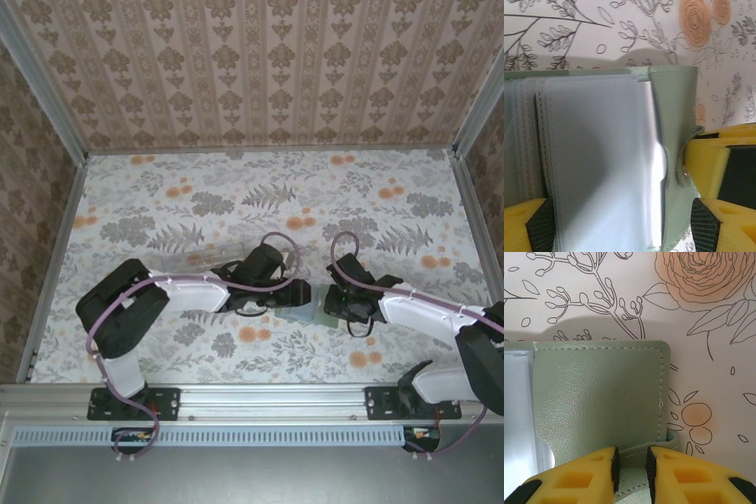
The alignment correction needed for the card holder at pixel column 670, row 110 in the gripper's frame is 0.026 meters to the right and 0.015 meters up.
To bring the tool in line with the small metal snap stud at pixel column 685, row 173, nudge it right.
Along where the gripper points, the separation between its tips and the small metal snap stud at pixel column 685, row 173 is 0.057 meters.
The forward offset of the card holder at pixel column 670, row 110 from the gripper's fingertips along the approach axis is 0.057 meters.
